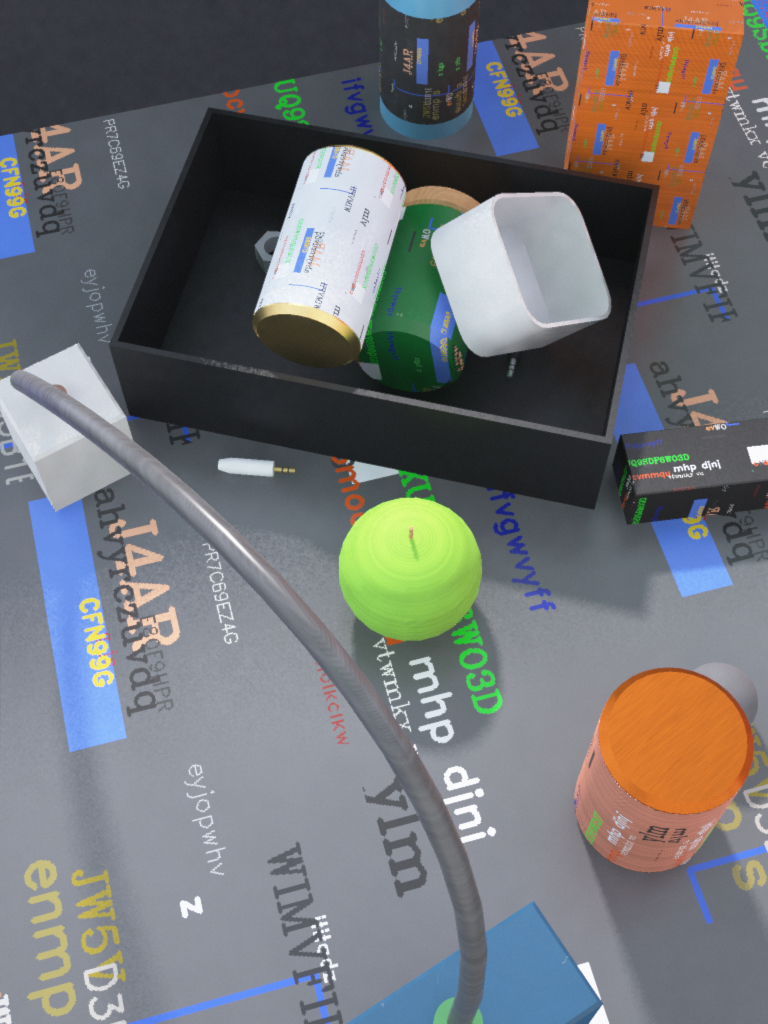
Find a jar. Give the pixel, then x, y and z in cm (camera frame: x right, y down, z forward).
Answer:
(416, 301), at (2.0, -12.7, 83.2)

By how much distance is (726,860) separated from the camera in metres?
0.740

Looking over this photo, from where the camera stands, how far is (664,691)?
670mm

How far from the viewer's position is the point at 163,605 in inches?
32.15

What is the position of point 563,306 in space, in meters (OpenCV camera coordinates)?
(0.116, -0.132, 0.889)

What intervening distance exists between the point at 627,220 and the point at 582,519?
0.685 ft

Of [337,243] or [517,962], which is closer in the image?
[517,962]

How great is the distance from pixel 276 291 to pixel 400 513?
0.487 feet

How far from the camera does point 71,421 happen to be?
57.8 centimetres

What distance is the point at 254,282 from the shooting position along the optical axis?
932mm

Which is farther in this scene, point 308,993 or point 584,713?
point 584,713

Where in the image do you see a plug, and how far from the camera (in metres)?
(252, 467), 0.853 metres

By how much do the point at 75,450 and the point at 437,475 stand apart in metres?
0.219

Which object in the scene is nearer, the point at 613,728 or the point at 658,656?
the point at 613,728

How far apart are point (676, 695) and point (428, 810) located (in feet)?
0.766

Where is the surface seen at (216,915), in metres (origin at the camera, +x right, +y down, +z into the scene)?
(-0.088, 0.212, 0.727)

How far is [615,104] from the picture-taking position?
0.868 metres

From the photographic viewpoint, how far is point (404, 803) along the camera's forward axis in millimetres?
756

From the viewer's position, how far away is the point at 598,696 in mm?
787
